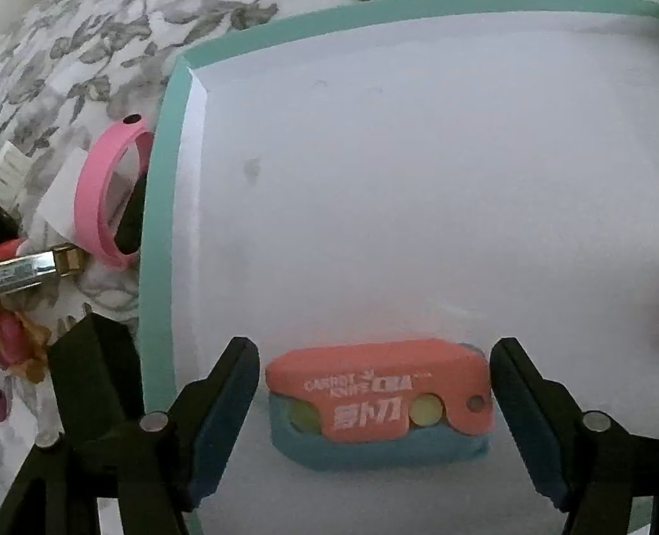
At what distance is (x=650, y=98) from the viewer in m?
0.139

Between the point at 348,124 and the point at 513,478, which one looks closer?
the point at 513,478

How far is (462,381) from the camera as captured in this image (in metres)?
0.104

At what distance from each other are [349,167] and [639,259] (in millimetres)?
128

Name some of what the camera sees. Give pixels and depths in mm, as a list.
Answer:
- tray (162, 186): 150 mm
- carrot knife toy (380, 397): 107 mm

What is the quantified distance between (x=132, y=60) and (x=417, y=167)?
0.215 metres

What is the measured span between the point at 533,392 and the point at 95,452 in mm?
99

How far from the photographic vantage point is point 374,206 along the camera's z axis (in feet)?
0.499

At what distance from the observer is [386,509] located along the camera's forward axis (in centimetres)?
12.0

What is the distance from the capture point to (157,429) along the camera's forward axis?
2.89 inches

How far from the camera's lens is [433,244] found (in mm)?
143

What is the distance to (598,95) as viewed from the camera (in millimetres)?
146

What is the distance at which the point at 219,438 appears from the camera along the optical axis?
8.3cm

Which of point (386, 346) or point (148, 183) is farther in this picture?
point (148, 183)

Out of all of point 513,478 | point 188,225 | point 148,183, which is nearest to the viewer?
point 513,478

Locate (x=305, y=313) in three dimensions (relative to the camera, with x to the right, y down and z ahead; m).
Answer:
(-0.009, 0.017, 0.146)

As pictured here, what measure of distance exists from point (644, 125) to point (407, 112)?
0.397 ft

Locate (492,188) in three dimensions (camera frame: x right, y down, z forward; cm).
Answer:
(6.4, -3.1, 14.4)
